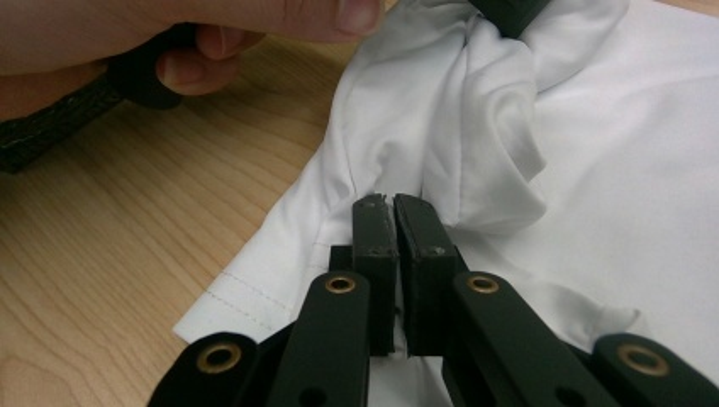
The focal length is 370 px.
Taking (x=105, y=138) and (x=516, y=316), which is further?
(x=105, y=138)

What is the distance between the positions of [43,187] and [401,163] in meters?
0.15

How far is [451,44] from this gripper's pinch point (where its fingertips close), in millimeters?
63

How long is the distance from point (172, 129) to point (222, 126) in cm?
2.3

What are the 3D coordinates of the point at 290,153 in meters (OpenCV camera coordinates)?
(-0.026, -0.019, 0.141)

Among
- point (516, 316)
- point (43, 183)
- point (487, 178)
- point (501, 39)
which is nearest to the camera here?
point (516, 316)

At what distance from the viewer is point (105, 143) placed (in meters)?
0.16

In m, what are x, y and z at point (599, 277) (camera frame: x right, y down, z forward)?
(0.059, 0.018, 0.089)

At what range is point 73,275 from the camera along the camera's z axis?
0.13m

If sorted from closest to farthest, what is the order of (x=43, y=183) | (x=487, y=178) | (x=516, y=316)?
(x=516, y=316), (x=487, y=178), (x=43, y=183)

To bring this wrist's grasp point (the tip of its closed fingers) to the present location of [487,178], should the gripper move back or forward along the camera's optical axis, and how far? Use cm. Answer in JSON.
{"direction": "back", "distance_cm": 2.2}

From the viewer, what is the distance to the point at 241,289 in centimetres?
9.6

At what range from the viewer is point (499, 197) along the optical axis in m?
0.09

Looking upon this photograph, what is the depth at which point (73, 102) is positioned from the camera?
5.99 inches

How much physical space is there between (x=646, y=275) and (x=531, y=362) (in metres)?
0.06

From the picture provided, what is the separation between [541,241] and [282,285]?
0.223 ft

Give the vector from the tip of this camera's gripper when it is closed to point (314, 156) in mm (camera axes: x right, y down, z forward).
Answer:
(-25, -23, 19)

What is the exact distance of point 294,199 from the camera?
111 millimetres

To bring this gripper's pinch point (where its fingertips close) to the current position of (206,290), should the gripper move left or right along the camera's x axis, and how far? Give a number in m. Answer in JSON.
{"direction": "left", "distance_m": 0.055}

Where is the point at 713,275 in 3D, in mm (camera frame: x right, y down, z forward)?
(83, 17, 85)

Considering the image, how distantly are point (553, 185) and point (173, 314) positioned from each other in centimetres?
12.0

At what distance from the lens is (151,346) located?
0.364 feet

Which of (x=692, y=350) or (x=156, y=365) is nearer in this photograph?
(x=692, y=350)

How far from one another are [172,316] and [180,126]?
0.265ft

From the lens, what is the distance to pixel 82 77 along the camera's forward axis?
111 mm

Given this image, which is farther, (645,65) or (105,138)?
(105,138)

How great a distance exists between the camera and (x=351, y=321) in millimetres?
60
